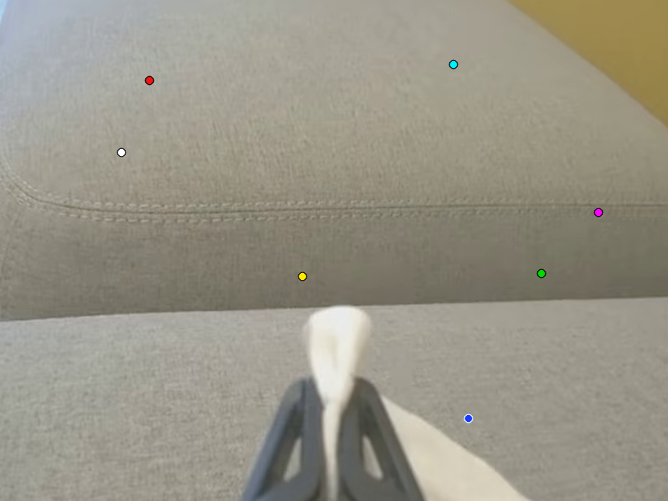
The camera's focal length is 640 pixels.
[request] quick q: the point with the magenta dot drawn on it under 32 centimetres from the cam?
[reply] No
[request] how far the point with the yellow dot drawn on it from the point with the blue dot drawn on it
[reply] I'd say 19.3 centimetres.
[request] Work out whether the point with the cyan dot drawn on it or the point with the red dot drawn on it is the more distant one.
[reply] The point with the cyan dot drawn on it is deeper.
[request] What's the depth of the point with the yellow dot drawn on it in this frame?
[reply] 38.7 centimetres.
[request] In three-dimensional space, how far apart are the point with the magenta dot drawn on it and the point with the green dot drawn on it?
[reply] About 6.2 centimetres apart.
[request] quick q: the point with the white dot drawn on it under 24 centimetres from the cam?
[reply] No
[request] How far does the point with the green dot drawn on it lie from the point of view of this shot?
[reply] Close to 44.2 centimetres.
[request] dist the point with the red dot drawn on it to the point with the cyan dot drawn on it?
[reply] My estimate is 23.9 centimetres.
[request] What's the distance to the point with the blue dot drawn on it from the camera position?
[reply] It's about 21.0 centimetres away.
